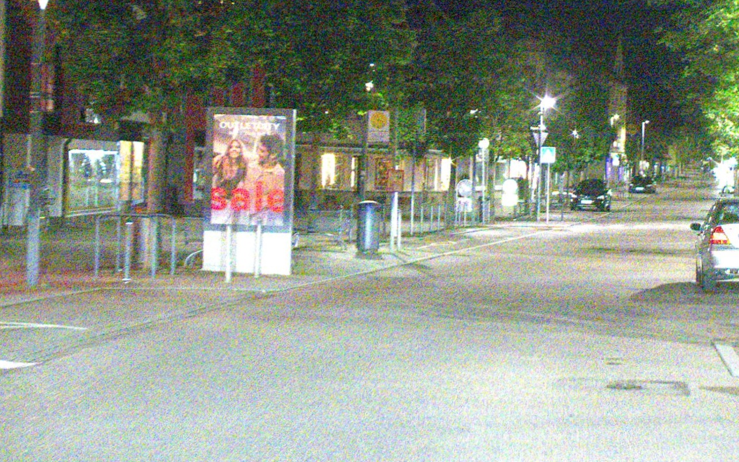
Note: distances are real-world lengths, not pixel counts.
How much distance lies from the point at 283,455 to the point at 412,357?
6.47 meters

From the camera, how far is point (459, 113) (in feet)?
209

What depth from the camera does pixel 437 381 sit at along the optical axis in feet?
51.6

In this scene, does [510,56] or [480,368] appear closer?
[480,368]

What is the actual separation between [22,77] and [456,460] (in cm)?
3717

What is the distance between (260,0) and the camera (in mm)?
30722

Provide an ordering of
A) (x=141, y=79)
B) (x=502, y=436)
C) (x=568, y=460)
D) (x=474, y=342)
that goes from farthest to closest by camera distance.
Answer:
(x=141, y=79) > (x=474, y=342) > (x=502, y=436) > (x=568, y=460)

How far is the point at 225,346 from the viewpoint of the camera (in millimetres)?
18646

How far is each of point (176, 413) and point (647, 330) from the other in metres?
9.28

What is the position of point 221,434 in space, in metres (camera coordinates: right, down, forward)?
(-0.88, 1.21, 12.04)

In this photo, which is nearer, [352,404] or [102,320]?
[352,404]

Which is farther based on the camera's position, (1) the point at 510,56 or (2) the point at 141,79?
(1) the point at 510,56

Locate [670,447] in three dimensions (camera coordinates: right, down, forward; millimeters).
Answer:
(1807, 1289, 12000)

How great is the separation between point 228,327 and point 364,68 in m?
21.9

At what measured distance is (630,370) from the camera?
55.4 ft

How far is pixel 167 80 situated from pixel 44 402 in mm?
18394

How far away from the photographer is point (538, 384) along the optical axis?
51.3 feet

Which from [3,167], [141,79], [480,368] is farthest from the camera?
[3,167]

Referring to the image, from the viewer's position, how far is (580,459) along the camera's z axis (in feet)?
37.6

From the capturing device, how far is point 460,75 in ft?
215

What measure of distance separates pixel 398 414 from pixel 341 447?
1.75m

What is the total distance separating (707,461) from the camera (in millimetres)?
11431

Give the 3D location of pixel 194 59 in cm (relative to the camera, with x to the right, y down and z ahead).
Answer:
(-270, -263, 3108)
